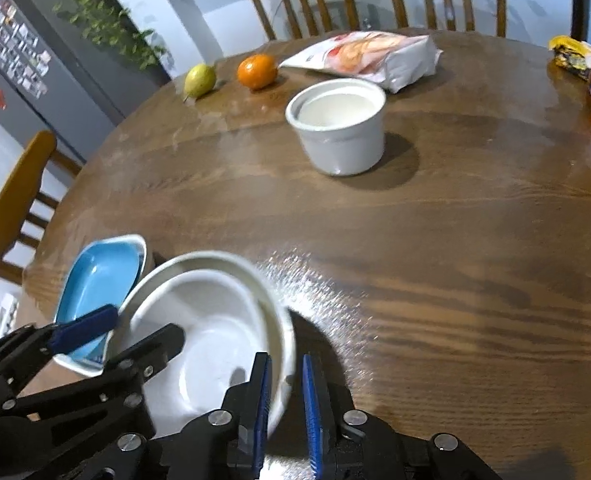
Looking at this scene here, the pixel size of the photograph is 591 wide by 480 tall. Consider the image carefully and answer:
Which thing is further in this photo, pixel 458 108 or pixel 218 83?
pixel 218 83

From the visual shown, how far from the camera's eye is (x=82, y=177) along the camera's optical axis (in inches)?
20.08

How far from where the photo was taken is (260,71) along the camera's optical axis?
0.391m

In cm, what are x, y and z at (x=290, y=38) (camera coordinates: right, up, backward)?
(-1.8, 96.4, -118.3)

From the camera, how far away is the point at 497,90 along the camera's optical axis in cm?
29.0

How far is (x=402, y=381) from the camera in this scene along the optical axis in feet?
0.532

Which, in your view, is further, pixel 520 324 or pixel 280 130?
pixel 280 130

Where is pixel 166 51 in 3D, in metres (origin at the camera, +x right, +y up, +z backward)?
(-0.615, 0.964, -1.164)

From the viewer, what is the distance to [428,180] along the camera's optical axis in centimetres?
24.0

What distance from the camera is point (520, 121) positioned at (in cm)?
25.2

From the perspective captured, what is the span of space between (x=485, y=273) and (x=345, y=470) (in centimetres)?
18.0

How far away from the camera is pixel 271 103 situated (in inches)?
15.22

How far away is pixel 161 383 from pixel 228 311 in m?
0.075

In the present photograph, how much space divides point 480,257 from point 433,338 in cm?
7.3

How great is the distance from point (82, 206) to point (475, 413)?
59.9cm

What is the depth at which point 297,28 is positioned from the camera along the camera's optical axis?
0.989m
